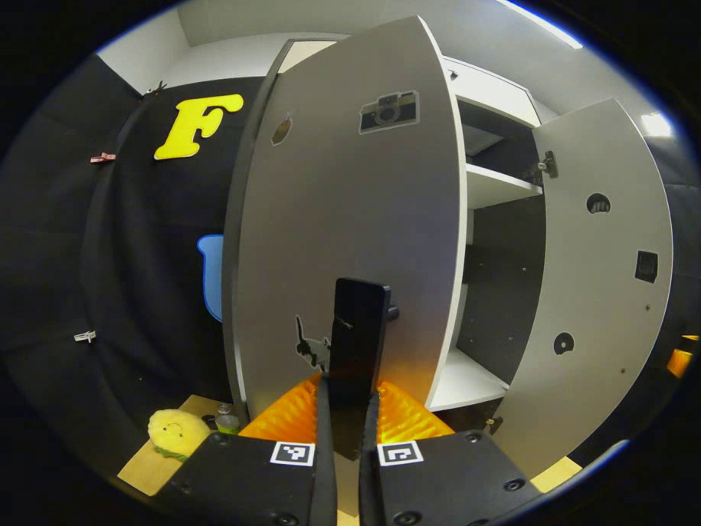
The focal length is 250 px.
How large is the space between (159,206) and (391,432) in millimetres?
242

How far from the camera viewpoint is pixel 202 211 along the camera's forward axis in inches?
6.74

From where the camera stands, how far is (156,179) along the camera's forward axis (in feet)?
0.524

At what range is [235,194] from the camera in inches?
6.13

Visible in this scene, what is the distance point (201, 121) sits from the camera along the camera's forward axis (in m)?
0.161

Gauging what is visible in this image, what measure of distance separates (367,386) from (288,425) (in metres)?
0.039

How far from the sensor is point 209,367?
0.595ft

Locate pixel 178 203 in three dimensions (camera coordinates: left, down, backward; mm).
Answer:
(147, -59, -166)

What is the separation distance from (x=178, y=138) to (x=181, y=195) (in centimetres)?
7.0

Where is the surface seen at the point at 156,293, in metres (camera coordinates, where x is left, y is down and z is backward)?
(0.174, 0.030, -0.169)

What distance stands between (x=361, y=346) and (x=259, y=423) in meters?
0.057

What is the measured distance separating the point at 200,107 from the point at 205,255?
0.170m

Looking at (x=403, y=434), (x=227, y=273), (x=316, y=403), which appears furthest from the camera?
(x=227, y=273)

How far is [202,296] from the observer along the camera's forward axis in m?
0.177

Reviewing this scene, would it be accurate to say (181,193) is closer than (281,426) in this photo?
No

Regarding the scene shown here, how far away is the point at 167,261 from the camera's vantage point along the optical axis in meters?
0.169

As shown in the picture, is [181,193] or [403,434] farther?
[181,193]

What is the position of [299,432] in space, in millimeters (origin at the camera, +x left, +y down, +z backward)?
(18, 70, -68)

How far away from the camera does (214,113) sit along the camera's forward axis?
16.3 centimetres

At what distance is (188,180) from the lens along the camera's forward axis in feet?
0.545

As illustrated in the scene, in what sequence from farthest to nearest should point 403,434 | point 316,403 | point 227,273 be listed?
point 227,273 → point 316,403 → point 403,434

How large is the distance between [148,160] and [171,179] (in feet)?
0.149
